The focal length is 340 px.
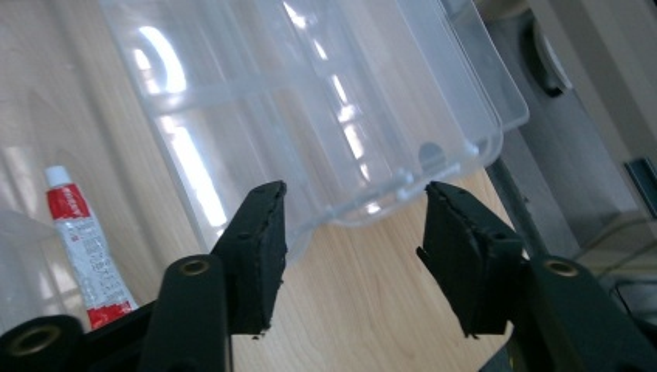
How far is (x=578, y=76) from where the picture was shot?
808mm

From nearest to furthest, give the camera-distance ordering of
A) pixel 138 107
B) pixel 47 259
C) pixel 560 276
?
pixel 560 276, pixel 47 259, pixel 138 107

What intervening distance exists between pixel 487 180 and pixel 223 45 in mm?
392

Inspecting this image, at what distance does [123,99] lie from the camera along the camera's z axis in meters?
0.314

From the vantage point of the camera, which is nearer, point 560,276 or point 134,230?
point 560,276

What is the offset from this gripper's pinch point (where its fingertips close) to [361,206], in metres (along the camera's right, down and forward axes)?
(0.030, 0.018, 0.278)

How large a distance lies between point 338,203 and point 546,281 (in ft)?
1.040

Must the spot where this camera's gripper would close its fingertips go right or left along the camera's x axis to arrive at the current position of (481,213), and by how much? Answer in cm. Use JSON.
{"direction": "right", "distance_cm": 2.8}

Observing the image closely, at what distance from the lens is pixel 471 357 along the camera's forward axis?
405mm

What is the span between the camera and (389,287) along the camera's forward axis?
0.384 m

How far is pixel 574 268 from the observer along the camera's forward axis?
0.215 ft

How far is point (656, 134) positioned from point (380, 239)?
758 mm

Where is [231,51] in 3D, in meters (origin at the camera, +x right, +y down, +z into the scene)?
(-0.107, -0.148, 0.372)

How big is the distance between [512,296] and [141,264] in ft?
0.973

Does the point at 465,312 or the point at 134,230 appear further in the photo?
the point at 134,230

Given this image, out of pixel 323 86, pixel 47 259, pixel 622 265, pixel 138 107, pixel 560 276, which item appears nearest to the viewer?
pixel 560 276

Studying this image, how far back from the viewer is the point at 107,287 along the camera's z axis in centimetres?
25.7

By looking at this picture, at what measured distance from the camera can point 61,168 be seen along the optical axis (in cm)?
27.5

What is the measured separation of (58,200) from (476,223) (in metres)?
0.306

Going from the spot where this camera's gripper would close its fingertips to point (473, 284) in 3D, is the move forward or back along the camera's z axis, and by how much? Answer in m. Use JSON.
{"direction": "back", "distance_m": 0.039}

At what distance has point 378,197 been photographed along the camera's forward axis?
1.316 ft

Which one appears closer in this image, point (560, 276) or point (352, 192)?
point (560, 276)

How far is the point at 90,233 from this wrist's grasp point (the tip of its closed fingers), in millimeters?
249

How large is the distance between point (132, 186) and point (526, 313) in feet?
1.040

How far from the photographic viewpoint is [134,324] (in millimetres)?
62

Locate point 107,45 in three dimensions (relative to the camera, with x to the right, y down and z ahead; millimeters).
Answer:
(-211, -134, 321)

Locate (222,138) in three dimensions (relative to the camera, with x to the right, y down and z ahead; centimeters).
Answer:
(-10.8, -4.8, 34.3)
